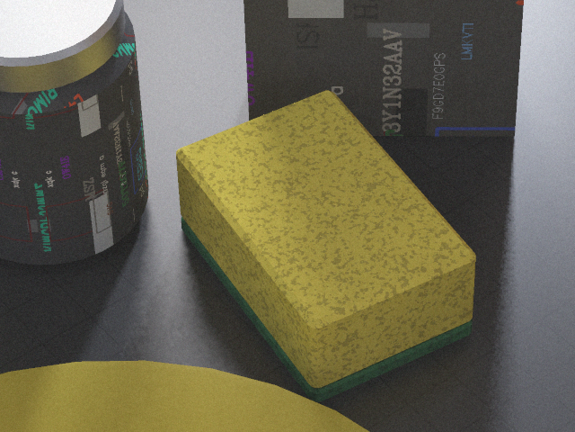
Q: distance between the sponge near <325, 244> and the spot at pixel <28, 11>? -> around 122 mm
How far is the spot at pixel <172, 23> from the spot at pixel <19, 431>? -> around 218 mm
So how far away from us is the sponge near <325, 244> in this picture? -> around 736 mm
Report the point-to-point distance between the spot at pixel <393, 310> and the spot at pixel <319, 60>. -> around 116 mm
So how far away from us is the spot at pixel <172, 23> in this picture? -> around 876 mm
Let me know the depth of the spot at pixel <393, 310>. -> around 727 mm
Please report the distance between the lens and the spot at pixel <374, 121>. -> around 822 mm
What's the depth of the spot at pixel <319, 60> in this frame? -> around 802 mm
